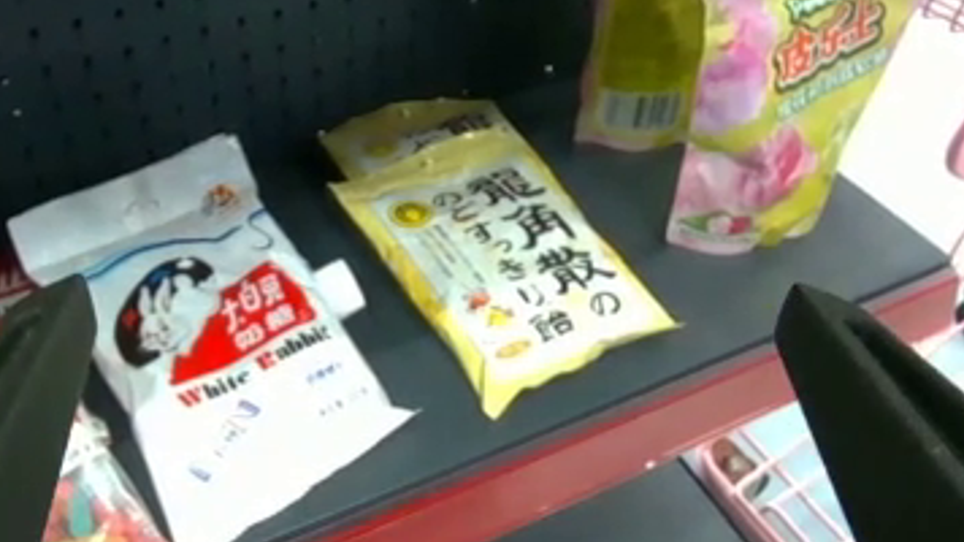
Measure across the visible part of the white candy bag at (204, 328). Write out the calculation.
Physical size ~ 12.4 cm
Edge pixels: (111, 387), (306, 265)
Size in the image = sqrt((306 - 111)**2 + (387 - 265)**2) = 230 px
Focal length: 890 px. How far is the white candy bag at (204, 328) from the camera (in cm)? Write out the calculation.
Depth = focal length * physical size / size in the image = 890 * 12.4 / 230 = 48.0 cm
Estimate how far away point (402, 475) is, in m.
0.455
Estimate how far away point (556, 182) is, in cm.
58.9
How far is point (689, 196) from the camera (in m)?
0.547
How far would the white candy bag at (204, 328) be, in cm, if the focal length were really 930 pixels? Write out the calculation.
Depth = focal length * physical size / size in the image = 930 * 12.4 / 230 = 50.1 cm
